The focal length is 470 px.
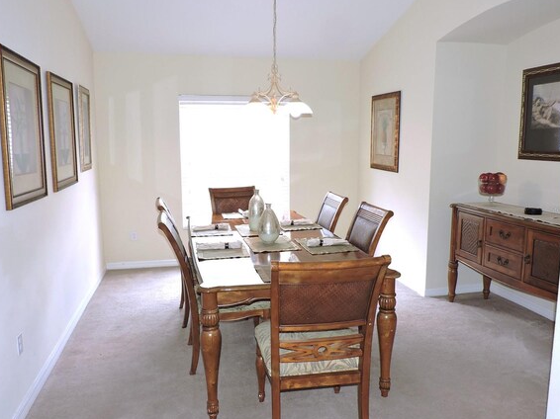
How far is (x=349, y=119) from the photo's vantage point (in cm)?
561

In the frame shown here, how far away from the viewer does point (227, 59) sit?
520 centimetres

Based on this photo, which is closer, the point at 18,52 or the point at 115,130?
the point at 18,52

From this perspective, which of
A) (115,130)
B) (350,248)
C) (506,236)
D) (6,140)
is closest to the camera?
(6,140)

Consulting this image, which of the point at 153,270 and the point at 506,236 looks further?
the point at 153,270

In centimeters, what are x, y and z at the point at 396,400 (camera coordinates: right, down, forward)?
(65, 107, 266)

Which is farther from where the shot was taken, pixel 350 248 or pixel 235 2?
pixel 235 2

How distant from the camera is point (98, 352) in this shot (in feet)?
10.6

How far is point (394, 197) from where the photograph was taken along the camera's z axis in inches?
192

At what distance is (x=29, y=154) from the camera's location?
8.87 ft

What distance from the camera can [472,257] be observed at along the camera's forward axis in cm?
396

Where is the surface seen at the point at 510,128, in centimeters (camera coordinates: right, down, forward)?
(201, -71, 418)

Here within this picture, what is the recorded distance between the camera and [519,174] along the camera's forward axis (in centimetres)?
409

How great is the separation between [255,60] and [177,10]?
1.19 meters

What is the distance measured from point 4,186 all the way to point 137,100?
9.74 ft

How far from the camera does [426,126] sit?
4221 mm

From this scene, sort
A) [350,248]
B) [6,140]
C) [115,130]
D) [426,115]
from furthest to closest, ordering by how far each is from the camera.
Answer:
1. [115,130]
2. [426,115]
3. [350,248]
4. [6,140]

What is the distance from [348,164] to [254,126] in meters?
1.21

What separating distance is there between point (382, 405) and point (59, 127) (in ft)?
9.33

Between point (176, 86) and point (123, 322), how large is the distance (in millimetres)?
2649

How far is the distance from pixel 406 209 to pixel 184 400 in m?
2.90

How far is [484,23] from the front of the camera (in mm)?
3673

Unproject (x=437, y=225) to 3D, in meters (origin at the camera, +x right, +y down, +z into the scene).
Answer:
(1.43, 0.15, 4.33)
